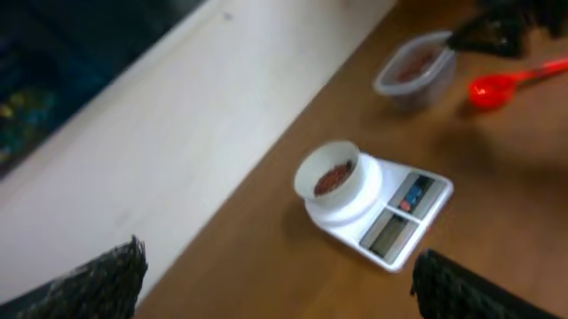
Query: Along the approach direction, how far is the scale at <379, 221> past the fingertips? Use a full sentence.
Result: The along-axis distance from the fingertips to the scale at <379, 221> works out to 261 mm.
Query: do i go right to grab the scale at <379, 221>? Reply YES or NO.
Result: YES
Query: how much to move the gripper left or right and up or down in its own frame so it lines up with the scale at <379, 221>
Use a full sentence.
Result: To center the scale at <379, 221> on the tool axis, the gripper moves 136 mm right and 189 mm down.
